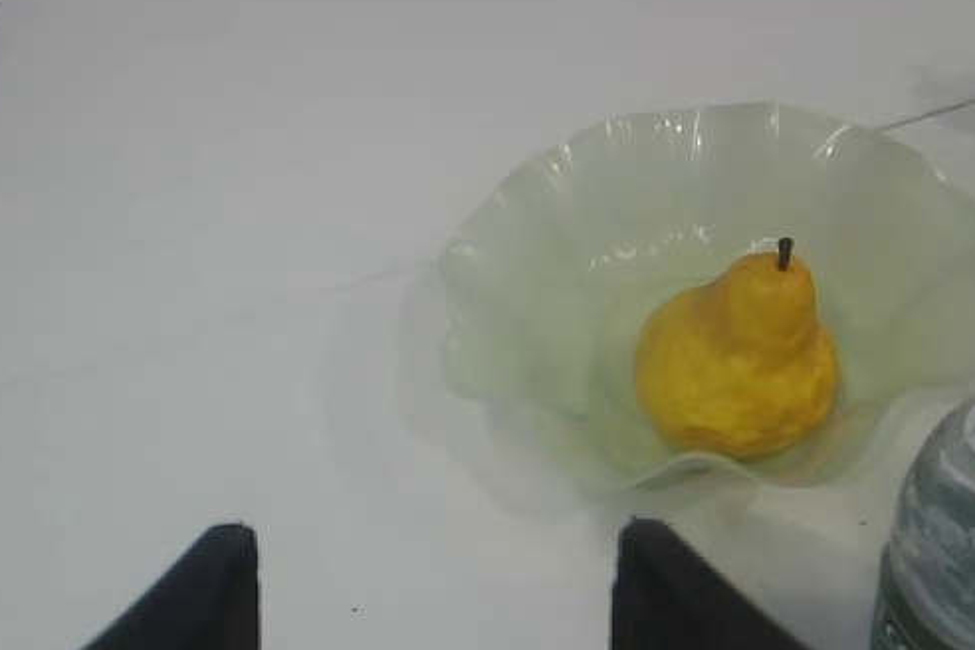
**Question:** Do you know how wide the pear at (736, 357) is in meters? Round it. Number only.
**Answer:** 0.07

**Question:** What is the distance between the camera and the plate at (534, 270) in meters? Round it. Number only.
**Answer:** 0.46

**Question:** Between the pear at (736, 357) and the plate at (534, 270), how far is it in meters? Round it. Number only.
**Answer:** 0.13

